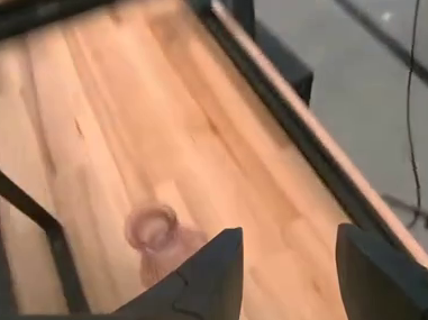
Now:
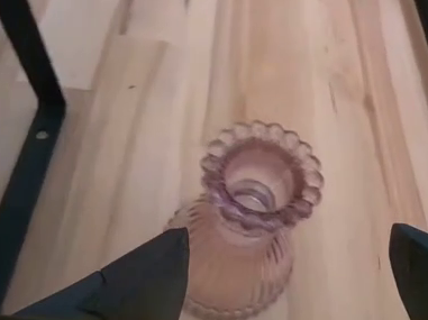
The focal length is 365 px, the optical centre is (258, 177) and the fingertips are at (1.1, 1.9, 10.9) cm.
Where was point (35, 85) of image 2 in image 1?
[35, 220]
